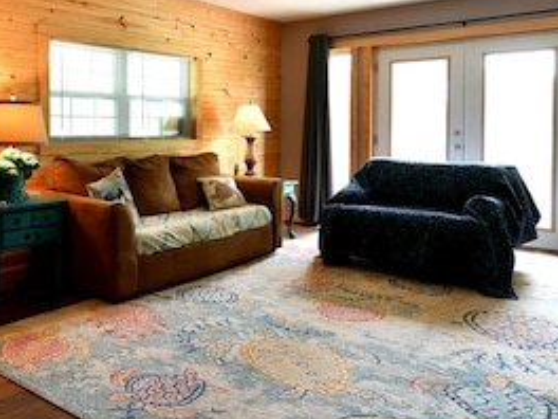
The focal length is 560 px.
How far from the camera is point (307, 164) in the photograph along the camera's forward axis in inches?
259

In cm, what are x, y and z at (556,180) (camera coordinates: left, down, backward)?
(-240, -30, -566)

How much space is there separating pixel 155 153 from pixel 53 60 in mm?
1333

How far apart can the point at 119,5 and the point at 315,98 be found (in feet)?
8.66

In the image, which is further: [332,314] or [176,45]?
[176,45]

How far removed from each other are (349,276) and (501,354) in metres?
1.42

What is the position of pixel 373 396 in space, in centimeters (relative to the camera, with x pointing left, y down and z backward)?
(-35, 76, -258)

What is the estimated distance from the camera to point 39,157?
396cm

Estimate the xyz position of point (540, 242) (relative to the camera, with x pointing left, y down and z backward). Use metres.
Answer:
(-2.30, 0.25, -5.83)

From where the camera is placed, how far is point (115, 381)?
2494mm

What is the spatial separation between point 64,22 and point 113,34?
20.9 inches

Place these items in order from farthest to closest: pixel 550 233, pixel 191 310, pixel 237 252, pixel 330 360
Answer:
pixel 550 233
pixel 237 252
pixel 191 310
pixel 330 360

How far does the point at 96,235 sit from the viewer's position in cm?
346

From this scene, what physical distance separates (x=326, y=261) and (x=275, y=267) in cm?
45

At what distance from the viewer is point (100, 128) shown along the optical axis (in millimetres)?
4560

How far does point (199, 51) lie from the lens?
5.47m

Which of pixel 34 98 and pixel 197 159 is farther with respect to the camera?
pixel 197 159

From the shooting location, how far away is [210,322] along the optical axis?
130 inches

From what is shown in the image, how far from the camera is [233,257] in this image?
4476 millimetres

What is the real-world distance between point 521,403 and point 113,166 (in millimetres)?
2938

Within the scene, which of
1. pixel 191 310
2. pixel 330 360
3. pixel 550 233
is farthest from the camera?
pixel 550 233

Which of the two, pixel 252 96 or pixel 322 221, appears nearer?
pixel 322 221

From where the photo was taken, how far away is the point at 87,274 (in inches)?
140
